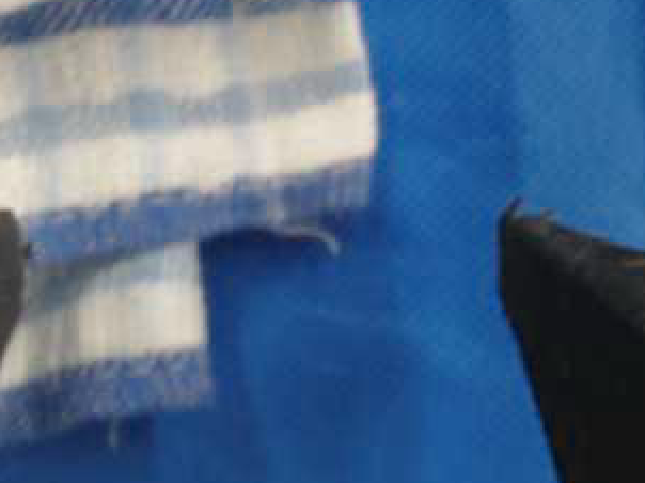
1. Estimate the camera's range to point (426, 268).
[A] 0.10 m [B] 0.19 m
B
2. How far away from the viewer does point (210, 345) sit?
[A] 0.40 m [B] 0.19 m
B
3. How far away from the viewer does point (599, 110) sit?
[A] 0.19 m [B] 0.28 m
A
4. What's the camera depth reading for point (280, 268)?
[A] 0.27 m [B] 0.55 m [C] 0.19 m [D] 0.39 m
C
